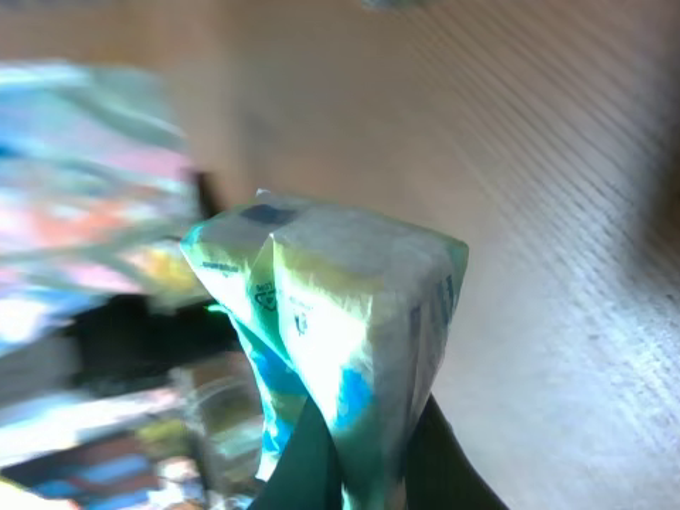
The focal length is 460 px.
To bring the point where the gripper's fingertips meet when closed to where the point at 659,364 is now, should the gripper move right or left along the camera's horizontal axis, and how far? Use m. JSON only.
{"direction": "right", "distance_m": 0.082}

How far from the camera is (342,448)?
2.78 inches

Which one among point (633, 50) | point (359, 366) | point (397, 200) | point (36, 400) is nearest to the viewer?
point (359, 366)

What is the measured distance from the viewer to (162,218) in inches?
42.66

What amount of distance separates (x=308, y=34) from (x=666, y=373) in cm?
23.3

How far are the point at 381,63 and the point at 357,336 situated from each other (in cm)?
17.0

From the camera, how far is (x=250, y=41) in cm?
34.5

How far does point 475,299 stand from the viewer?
0.596ft

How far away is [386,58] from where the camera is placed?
0.650 feet

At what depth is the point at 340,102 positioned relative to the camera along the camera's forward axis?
0.242 meters

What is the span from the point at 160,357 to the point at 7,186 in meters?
0.683

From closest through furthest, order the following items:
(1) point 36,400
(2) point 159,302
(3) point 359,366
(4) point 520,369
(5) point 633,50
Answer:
(3) point 359,366 → (5) point 633,50 → (4) point 520,369 → (1) point 36,400 → (2) point 159,302

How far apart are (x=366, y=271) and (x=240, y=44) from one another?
0.354m

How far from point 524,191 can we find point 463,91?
0.142 feet

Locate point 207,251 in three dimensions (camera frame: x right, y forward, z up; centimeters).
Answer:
(-2.3, 8.2, 0.1)

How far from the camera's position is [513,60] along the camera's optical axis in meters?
0.139

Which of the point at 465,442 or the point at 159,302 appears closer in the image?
the point at 465,442

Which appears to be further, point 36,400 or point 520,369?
point 36,400

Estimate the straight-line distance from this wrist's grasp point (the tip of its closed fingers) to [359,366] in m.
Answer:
0.037

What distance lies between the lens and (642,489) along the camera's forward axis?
0.132 meters

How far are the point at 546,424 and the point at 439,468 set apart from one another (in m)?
0.122

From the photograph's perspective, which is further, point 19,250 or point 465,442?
point 19,250

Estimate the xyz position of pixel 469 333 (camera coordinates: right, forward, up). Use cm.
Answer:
(5.4, 19.0, -3.3)

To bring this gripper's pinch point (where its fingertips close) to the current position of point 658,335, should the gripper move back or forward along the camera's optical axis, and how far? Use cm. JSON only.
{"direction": "forward", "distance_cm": 2.3}

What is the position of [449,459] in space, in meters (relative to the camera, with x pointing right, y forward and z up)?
(0.015, 0.063, -0.028)

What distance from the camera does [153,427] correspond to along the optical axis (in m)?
1.568

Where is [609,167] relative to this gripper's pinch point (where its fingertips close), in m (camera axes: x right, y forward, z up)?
(0.069, 0.025, 0.058)
